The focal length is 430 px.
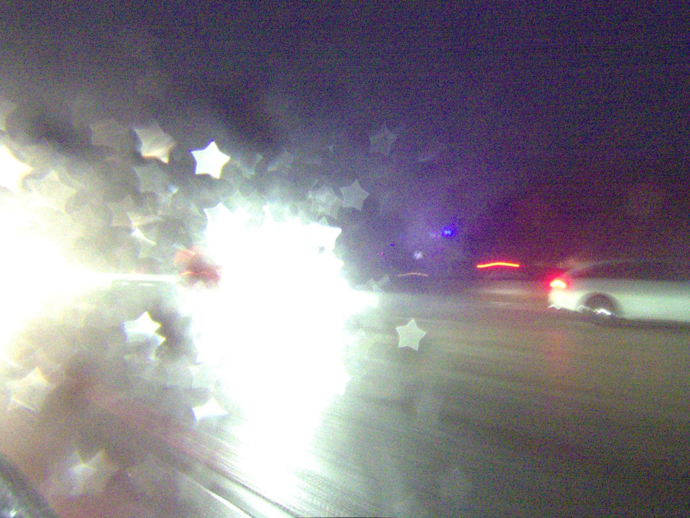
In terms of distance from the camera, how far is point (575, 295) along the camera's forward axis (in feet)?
31.9

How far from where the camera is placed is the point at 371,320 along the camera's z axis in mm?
11067

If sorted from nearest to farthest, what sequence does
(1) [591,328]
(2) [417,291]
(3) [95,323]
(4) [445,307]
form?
(1) [591,328]
(3) [95,323]
(4) [445,307]
(2) [417,291]

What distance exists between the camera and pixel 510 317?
10.7 meters

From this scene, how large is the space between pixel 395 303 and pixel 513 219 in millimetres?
44229

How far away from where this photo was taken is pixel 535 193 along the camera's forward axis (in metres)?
57.7

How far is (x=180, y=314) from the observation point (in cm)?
1313

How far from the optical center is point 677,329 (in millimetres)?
8641

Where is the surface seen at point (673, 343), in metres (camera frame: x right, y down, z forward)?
(5.66, 1.41, 7.34)

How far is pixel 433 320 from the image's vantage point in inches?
417

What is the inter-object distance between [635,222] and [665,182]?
7.66 meters

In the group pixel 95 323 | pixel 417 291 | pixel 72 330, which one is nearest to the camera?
pixel 72 330

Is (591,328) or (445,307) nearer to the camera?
(591,328)

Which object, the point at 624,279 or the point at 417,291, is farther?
the point at 417,291

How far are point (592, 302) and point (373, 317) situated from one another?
17.1ft

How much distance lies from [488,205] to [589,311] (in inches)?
2108

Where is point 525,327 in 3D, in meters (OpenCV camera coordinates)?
(3.94, 1.45, 9.37)

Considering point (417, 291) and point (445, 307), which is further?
point (417, 291)

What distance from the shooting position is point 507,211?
5494 centimetres

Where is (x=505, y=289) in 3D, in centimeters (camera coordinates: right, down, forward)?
(405, 73, 1080)

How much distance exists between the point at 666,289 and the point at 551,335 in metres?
2.40

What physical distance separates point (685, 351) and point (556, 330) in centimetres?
308

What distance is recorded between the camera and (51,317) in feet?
43.1
